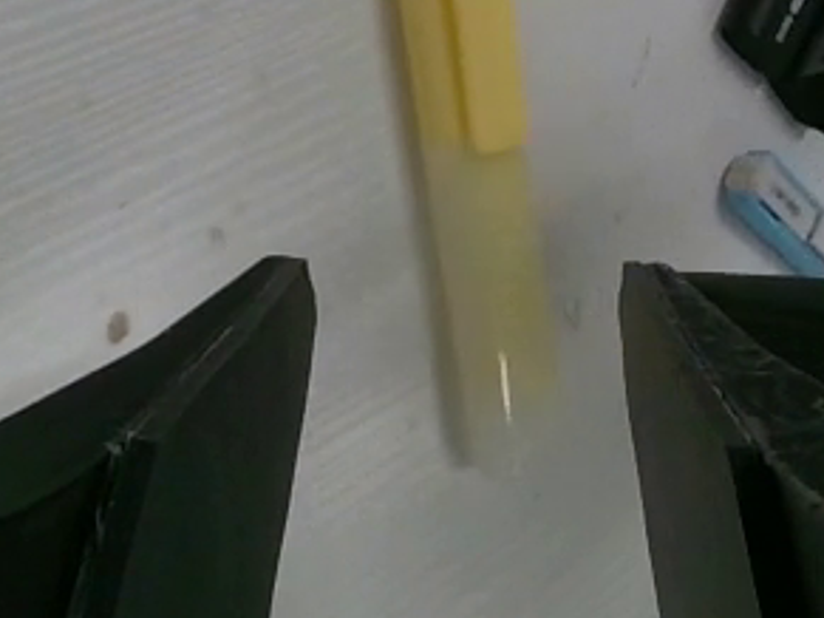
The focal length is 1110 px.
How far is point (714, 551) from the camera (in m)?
0.09
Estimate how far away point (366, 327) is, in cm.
23.1
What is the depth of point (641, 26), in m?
0.28
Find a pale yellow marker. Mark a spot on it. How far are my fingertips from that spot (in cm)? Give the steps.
Where the fingertips would meet: at (462, 281), depth: about 14.9 cm
Pale yellow marker: at (457, 18), depth: about 22.3 cm
Forward = object depth - fingertip depth = 22.3 - 14.9 = 7.4 cm
Right of the fingertips: about -0.4 cm
Down from the fingertips: about -4.5 cm
Total distance = sqrt(forward^2 + right^2 + down^2) = sqrt(7.4^2 + (-0.4)^2 + (-4.5)^2) = 8.7 cm
